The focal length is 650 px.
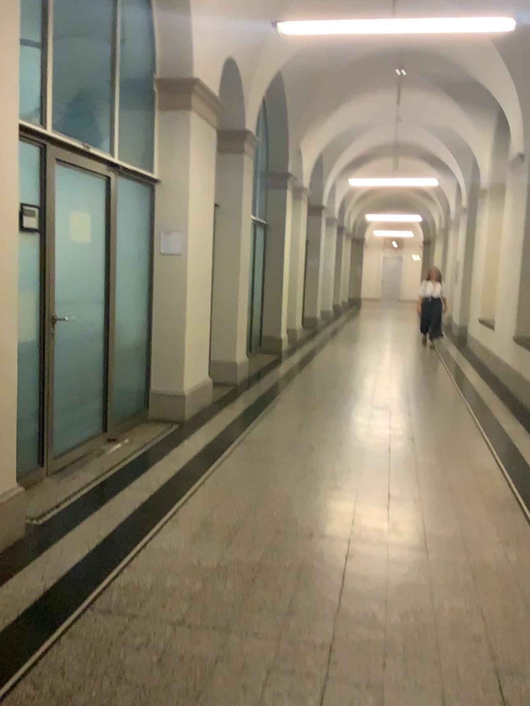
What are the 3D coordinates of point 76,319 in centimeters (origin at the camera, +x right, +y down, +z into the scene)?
(-136, -24, 470)

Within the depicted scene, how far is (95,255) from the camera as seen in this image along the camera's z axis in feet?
16.2

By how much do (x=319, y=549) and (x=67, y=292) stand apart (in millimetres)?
2484

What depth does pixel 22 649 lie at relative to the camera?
237 cm

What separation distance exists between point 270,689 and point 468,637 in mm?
849

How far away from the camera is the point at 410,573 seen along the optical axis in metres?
3.08

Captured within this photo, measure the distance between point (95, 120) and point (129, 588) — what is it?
3.55 meters

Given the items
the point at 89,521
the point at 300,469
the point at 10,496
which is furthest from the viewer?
the point at 300,469

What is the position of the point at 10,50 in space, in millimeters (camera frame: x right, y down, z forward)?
(-1157, -1373, 2899)

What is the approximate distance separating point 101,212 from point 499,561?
3.60 meters

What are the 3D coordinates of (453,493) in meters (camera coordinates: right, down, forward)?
(1.20, 0.89, 4.17)

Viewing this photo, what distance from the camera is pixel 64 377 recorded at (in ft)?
15.0

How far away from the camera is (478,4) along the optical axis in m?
3.97

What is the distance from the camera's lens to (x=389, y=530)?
11.7 ft

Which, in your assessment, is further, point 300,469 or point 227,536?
point 300,469

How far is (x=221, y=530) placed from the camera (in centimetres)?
348

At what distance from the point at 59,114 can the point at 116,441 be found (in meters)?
2.39

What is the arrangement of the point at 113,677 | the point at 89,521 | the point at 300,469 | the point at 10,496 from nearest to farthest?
the point at 113,677, the point at 10,496, the point at 89,521, the point at 300,469

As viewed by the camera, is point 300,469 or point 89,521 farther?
point 300,469

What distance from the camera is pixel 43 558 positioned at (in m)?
3.09

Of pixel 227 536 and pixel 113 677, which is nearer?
pixel 113 677

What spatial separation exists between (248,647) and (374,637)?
0.49 m

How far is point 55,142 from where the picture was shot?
4.13 m
